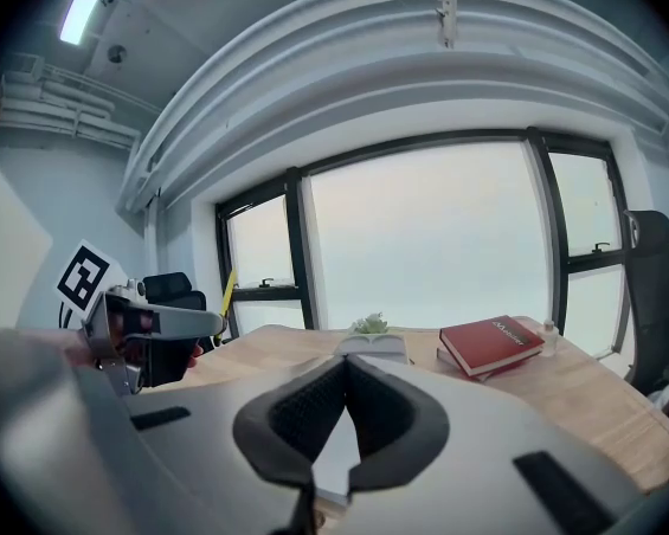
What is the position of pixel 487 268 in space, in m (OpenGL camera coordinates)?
(0.876, 0.000, -0.821)

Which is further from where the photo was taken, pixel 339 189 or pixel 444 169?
pixel 339 189

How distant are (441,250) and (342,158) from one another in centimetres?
84.0

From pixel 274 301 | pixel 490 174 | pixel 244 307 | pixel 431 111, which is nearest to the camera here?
pixel 431 111

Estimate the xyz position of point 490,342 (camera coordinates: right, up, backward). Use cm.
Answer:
(38.6, -18.8, -32.9)

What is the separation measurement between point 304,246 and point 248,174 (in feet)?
2.192

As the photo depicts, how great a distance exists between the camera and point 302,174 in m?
1.178

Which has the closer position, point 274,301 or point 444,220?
point 444,220

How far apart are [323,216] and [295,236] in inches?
9.21

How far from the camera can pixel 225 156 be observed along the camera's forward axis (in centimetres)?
109.1

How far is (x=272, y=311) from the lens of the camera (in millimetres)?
1385

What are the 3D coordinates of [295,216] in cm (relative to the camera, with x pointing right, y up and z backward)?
(-26.2, 34.3, -116.0)

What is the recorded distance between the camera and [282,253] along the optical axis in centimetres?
132.8

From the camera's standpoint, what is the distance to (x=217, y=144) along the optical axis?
39.78 inches

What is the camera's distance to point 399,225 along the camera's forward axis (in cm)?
100.2

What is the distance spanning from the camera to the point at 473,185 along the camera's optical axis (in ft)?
2.670

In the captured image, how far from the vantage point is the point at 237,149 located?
1038 millimetres

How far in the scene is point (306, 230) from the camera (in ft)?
3.926

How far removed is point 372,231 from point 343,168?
47.3 cm

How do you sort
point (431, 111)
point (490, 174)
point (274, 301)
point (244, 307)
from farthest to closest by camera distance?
1. point (244, 307)
2. point (274, 301)
3. point (490, 174)
4. point (431, 111)

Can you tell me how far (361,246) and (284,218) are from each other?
613mm

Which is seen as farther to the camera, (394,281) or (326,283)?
(326,283)

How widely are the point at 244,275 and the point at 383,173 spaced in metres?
1.384
